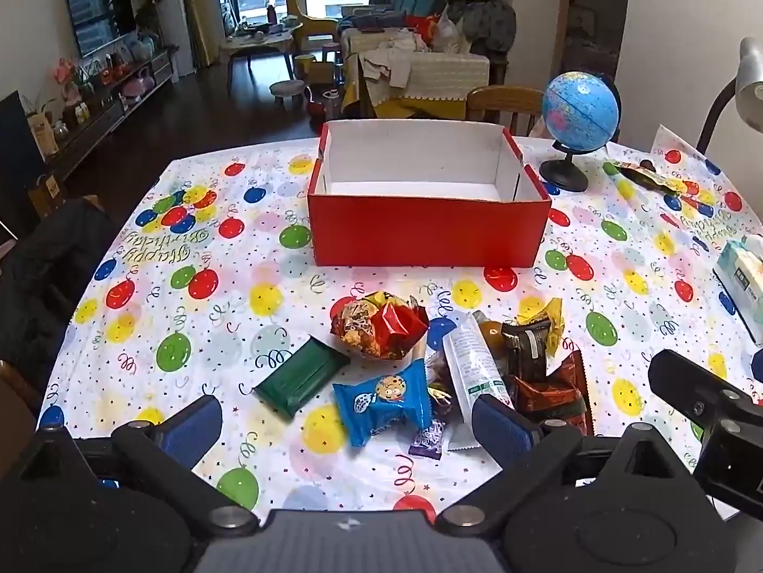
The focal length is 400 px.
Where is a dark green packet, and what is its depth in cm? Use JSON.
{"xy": [314, 363], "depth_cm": 39.2}
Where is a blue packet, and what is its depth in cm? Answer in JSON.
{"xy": [371, 406], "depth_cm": 32.6}
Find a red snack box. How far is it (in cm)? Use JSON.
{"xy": [365, 184], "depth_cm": 61.6}
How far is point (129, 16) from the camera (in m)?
2.850
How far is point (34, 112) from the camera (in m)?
1.816
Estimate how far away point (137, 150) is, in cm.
249.7
